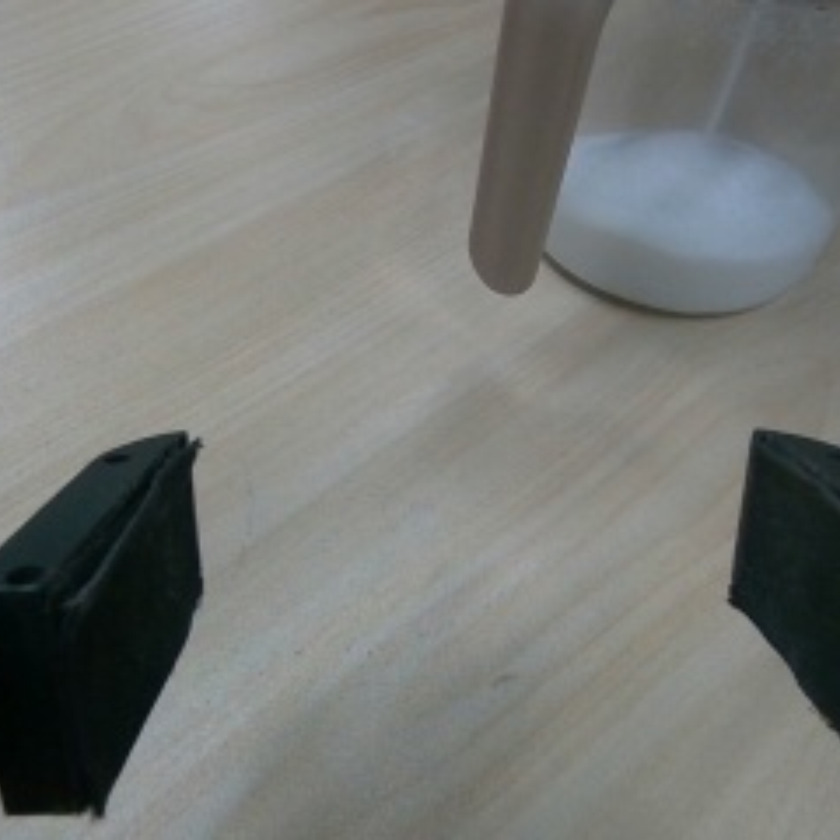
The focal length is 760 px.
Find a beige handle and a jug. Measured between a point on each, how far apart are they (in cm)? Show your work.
Beige handle: at (547, 92), depth ≈ 12.7 cm
Jug: at (691, 113), depth ≈ 15.4 cm
Difference in the image plane ≈ 3.5 cm
Depth difference = 15.4 − 12.7 = 2.7 cm
Straight-line distance = √(difference in the image plane² + depth difference²) = √(3.5² + 2.7²) = 4.4 cm
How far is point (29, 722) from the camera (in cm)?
6.5
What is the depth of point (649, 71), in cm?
15.0
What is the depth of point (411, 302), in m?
0.190
